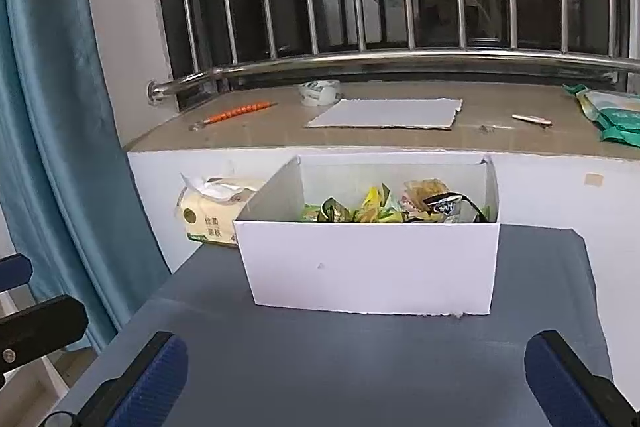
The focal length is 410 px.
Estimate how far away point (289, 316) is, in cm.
46.3
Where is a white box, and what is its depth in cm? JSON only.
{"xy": [299, 264], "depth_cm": 44.1}
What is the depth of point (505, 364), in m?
0.37
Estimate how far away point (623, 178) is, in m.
0.52
